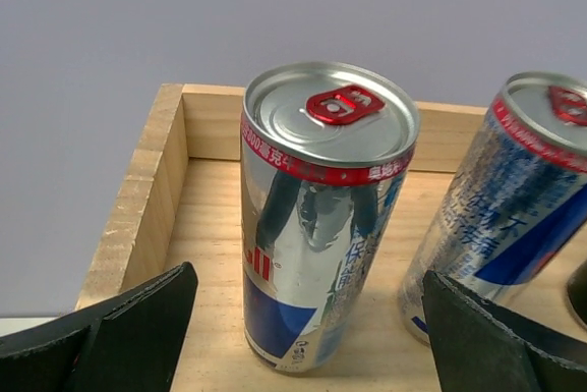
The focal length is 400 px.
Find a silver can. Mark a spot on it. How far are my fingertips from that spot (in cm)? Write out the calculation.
Where the fingertips would meet: at (308, 277), depth ≈ 14.9 cm
Silver can: at (326, 216), depth ≈ 11.9 cm
Forward = object depth − fingertip depth = 11.9 − 14.9 = -3.0 cm
Right of the fingertips ≈ 0.7 cm
Down from the fingertips ≈ -2.2 cm
Distance = √(forward² + right² + down²) = √((-3.0)² + 0.7² + (-2.2)²) = 3.8 cm
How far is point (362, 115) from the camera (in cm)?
11.8
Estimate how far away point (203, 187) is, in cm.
27.3
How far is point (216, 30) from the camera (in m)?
0.347
